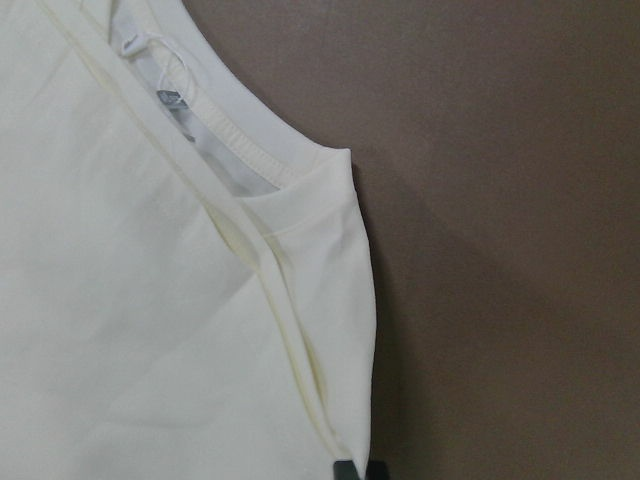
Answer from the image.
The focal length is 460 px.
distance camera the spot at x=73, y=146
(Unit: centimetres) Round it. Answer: 26
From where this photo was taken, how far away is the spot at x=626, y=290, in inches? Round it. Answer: 8
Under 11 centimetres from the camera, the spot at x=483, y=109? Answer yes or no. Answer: no
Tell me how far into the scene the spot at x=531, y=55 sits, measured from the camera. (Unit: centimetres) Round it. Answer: 21
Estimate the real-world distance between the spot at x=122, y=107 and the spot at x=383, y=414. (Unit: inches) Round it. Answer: 8
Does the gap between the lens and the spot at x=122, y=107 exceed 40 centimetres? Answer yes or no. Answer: no
